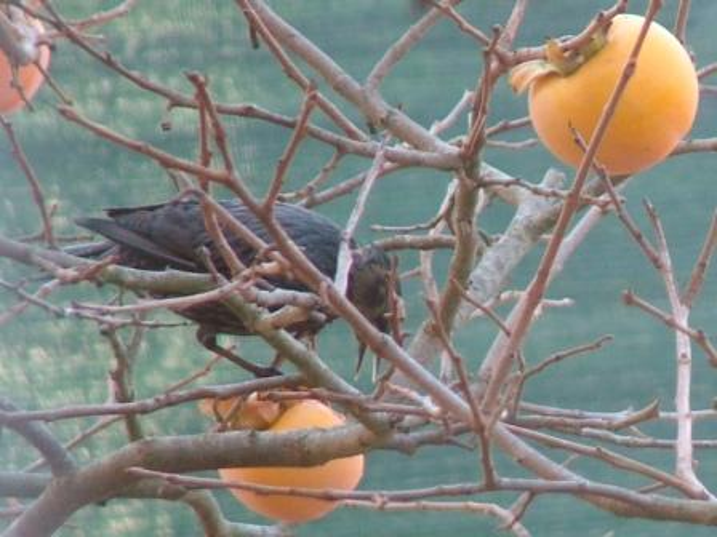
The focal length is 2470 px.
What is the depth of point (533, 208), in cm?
121.6
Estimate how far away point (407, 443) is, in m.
1.058
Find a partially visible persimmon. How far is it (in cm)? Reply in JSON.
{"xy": [637, 106], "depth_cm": 96.2}
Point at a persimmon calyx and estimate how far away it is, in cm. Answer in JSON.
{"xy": [556, 61], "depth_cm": 96.7}
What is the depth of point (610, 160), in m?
0.975
